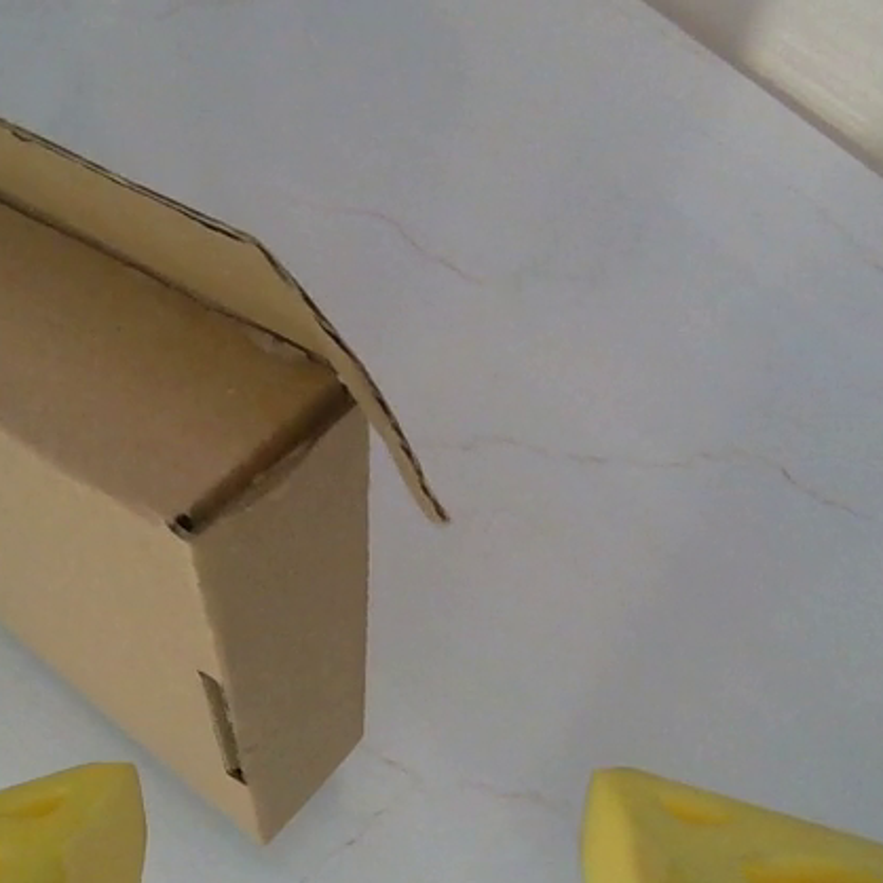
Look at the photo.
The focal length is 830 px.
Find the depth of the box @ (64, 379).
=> 166 millimeters
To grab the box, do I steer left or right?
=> left
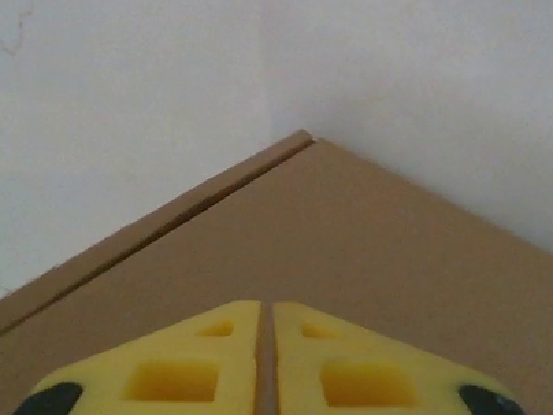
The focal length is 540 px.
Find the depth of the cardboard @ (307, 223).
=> 175 millimeters
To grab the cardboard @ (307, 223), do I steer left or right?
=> right
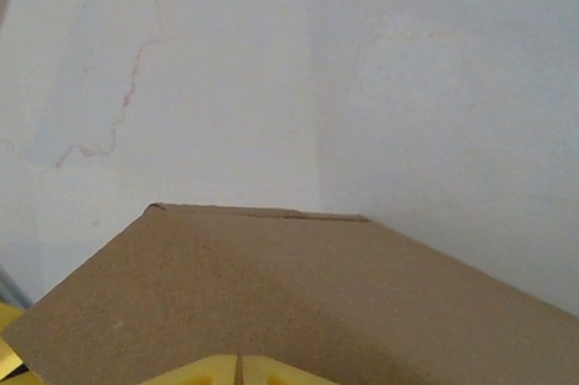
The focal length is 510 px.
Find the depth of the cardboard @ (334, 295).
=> 127 millimeters
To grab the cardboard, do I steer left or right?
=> right
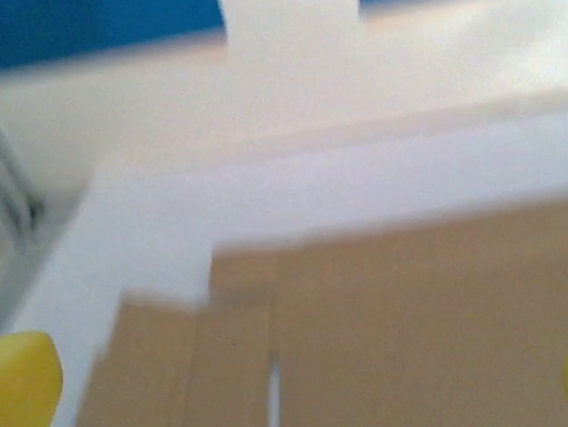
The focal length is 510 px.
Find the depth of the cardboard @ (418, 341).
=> 316 millimeters
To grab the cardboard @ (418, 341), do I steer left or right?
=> right
